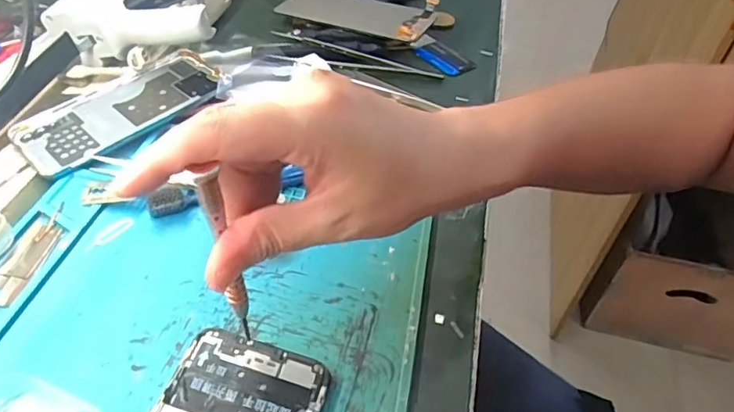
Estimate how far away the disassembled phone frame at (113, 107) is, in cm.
41.9
